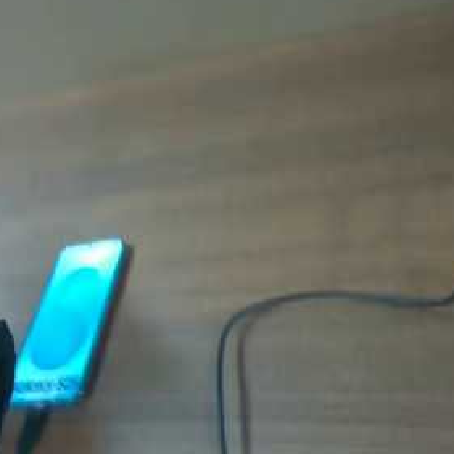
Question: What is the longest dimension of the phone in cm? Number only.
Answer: 14.4

